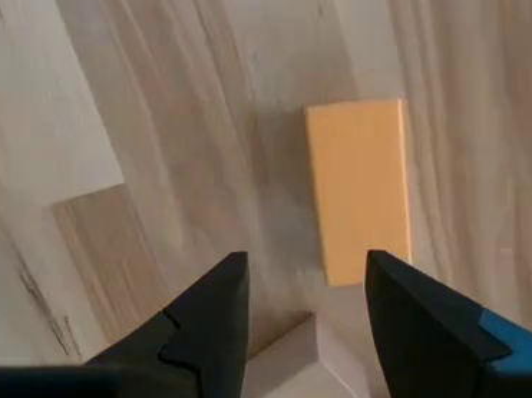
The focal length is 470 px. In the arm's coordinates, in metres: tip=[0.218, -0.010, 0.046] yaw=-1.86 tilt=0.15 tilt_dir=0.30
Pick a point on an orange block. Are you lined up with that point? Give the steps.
Orange block: at (357, 189)
Spot straight below the gripper: (311, 213)
Gap right in the picture ≈ 0.014 m
Gap up in the picture ≈ 0.008 m
Picture right, in the arm's axes = (cos(yaw), sin(yaw)) = (cos(-1.86), sin(-1.86)) = (-0.285, -0.958)
Picture up, in the arm's axes = (-sin(yaw), cos(yaw)) = (0.958, -0.285)
Move = gap right × picture right + gap up × picture up = 0.014 × (-0.285, -0.958) + 0.008 × (0.958, -0.285) = (0.004, -0.016) m
Target = tip + move = (0.218, -0.010) + (0.004, -0.016) = (0.222, -0.026) m
Distance to move = √(0.004² + (-0.016)²) = 0.016 m
Lined up (within 0.02 m)? 0.016 < 0.02, so yes
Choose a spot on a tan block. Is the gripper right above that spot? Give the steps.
Tan block: at (294, 368)
Spot straight below the gripper: (311, 213)
Gap right in the picture ≈ -0.005 m
Gap up in the picture ≈ -0.053 m
Picture right, in the arm's axes = (cos(yaw), sin(yaw)) = (cos(-1.86), sin(-1.86)) = (-0.285, -0.958)
Picture up, in the arm's axes = (-sin(yaw), cos(yaw)) = (0.958, -0.285)
Move = gap right × picture right + gap up × picture up = -0.005 × (-0.285, -0.958) + (-0.053) × (0.958, -0.285) = (-0.049, 0.020) m
Target = tip + move = (0.218, -0.010) + (-0.049, 0.020) = (0.169, 0.010) m
Distance to move = √((-0.049)² + 0.020²) = 0.053 m
Lined up (within 0.02 m)? 0.053 ≥ 0.02, so no
